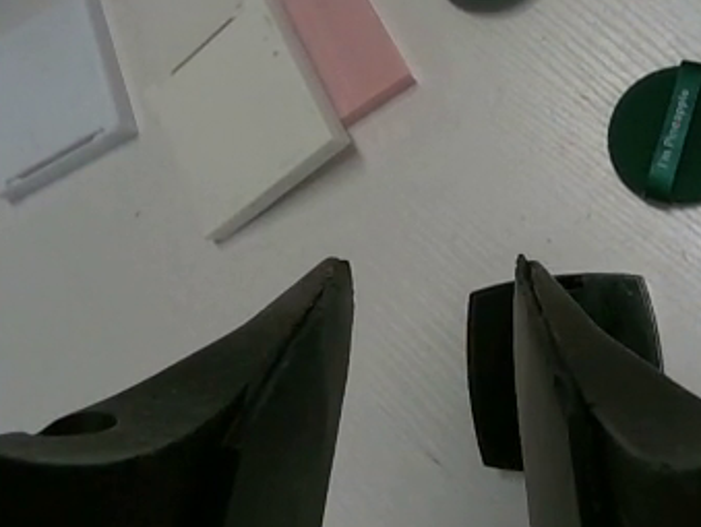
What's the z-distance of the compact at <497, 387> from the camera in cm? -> It's about 28.6 cm away.
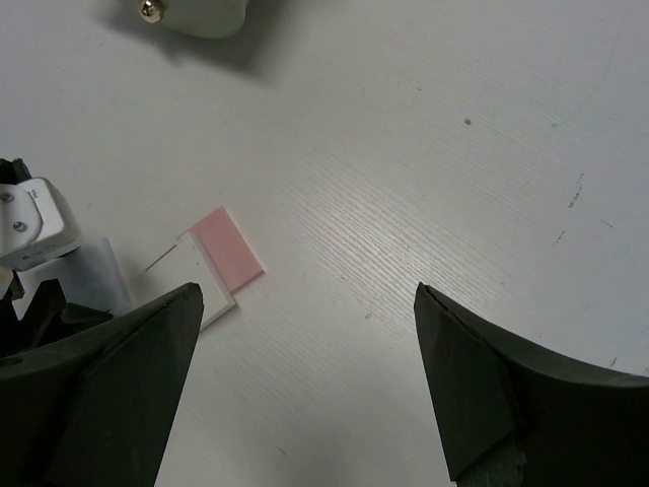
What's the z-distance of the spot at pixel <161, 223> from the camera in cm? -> It's about 38.2 cm away.
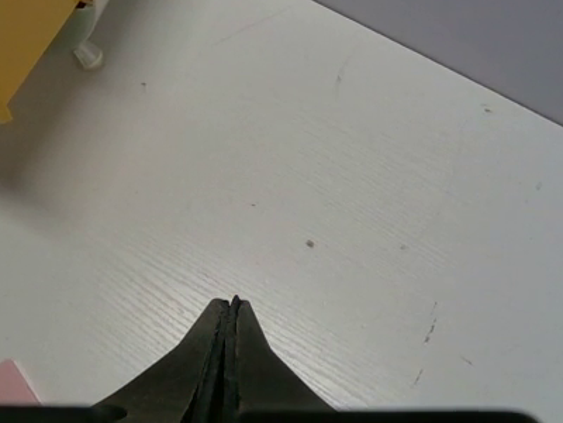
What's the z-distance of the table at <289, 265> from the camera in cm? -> It's about 42.7 cm away.
